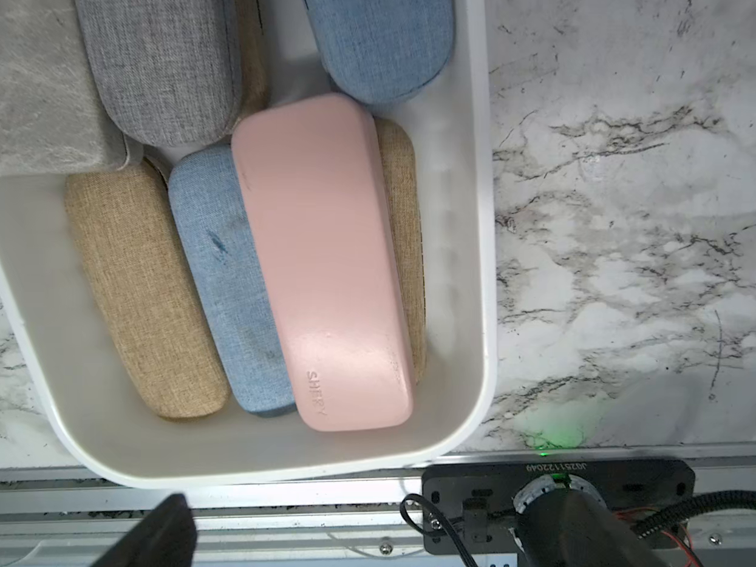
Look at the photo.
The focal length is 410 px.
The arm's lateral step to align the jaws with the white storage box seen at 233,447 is 9.1 cm to the left.
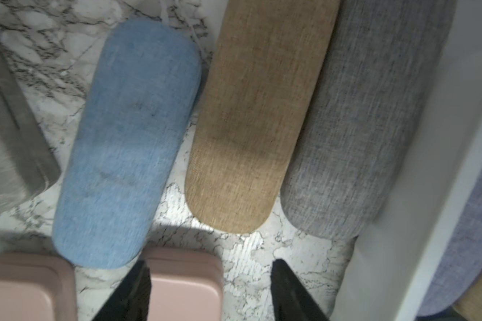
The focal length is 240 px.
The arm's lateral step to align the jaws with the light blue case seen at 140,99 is 4.3 cm to the left.
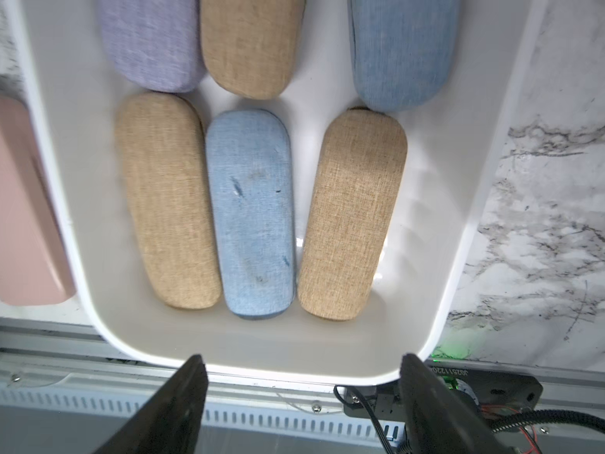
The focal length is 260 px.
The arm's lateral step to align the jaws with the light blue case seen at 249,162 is 4.1 cm to the left.
